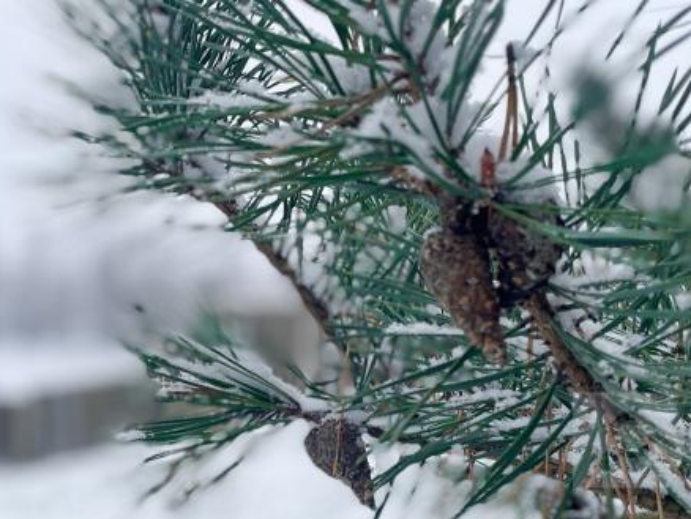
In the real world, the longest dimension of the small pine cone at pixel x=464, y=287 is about 45 millimetres.
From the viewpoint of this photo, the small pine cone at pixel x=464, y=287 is 423 millimetres away.
